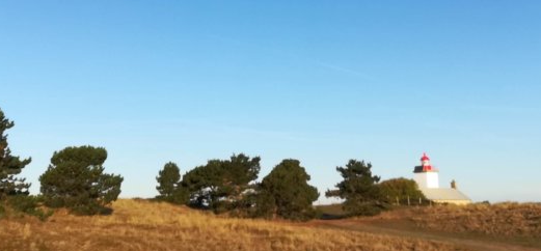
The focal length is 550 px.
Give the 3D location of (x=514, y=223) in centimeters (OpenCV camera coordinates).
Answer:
(1551, 626, 3495)

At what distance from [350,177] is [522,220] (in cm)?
1596

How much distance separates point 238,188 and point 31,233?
29.3 meters

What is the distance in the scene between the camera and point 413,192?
219 ft

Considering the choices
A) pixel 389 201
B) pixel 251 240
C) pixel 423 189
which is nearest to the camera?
pixel 251 240

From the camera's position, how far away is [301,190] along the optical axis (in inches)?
1712

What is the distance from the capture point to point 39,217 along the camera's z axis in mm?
22826

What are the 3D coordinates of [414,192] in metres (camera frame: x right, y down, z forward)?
(17.62, 8.22, 66.93)

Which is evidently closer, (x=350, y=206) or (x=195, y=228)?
(x=195, y=228)

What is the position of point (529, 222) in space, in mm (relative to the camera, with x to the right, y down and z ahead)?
(16242, 6123, 34563)

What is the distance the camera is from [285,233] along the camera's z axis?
2729 cm

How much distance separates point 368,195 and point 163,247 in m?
33.6

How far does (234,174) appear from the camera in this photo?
151 feet

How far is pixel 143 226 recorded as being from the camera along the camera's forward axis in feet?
82.0

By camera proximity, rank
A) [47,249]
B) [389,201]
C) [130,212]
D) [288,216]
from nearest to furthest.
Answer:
1. [47,249]
2. [130,212]
3. [288,216]
4. [389,201]

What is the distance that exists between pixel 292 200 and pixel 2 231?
91.0 feet

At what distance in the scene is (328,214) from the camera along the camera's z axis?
60022 mm

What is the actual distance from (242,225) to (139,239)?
1201 centimetres

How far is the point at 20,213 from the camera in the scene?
22.1 meters

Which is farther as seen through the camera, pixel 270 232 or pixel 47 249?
pixel 270 232

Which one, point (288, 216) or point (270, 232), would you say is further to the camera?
point (288, 216)

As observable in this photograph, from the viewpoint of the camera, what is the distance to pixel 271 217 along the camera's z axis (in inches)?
1686

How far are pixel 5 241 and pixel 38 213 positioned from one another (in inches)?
350
